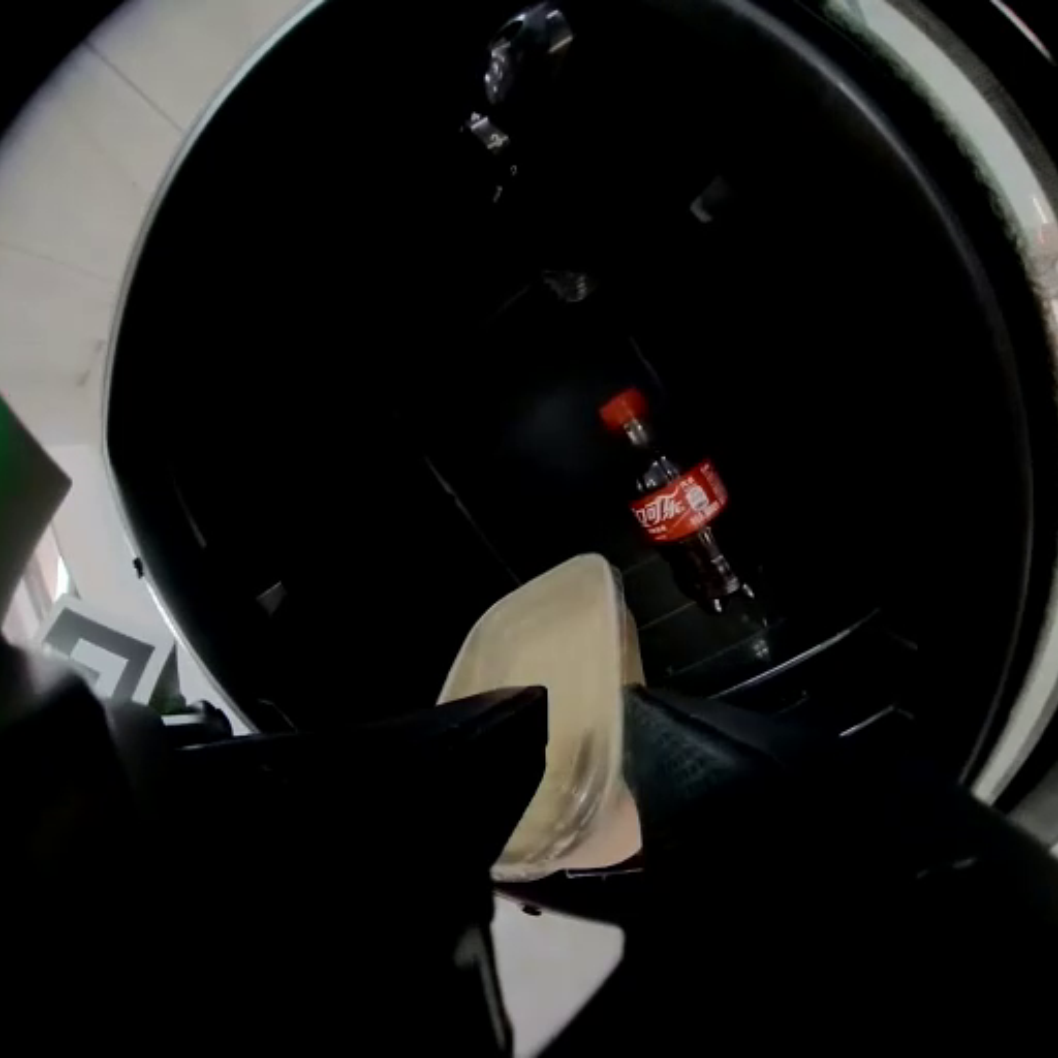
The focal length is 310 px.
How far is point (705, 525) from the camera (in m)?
0.180
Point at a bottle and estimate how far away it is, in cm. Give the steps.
Pixel: (678, 505)
Opposite edges: (637, 520), (719, 476)
Size in pixels = sqrt((719 - 637)^2 + (520 - 476)^2) = 93 px
Real size: about 5.7 cm
Distance = focal length * real size / size in pixels = 310 * 5.7 / 93 = 19.0 cm
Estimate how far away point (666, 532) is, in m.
0.188
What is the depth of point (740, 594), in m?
0.205
